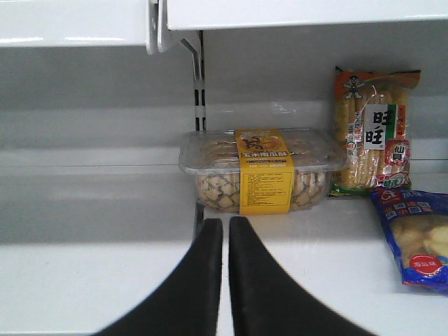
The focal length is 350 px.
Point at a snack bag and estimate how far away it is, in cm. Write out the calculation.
Position in the image: (371, 99)
Edge pixels: (374, 186), (377, 73)
Apparent size = sqrt((377 - 374)^2 + (186 - 73)^2) = 113 px
Real size ≈ 18.2 cm
Depth = focal length * real size / apparent size = 350 * 18.2 / 113 = 56.4 cm
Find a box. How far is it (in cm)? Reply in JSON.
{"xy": [208, 155], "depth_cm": 51.4}
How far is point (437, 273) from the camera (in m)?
0.370
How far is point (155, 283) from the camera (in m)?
0.396
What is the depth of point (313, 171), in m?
0.485
